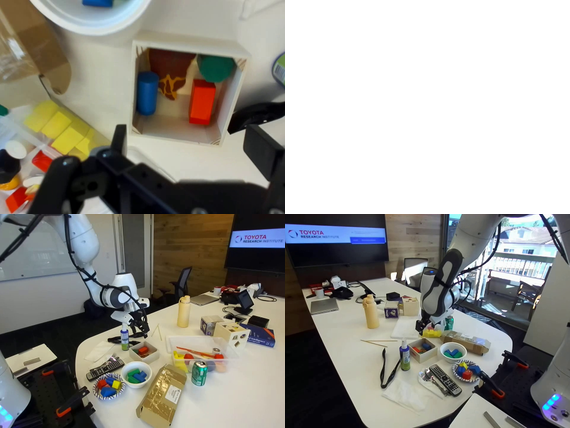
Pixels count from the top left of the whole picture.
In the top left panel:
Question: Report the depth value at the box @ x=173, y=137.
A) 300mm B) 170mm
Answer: A

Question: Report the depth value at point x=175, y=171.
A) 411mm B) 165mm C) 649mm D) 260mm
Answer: A

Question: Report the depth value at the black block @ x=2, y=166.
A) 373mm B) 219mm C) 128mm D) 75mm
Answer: A

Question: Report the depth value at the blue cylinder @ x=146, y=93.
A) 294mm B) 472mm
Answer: A

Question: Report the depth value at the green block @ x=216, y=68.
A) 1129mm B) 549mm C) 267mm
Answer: C

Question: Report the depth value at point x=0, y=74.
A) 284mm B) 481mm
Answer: A

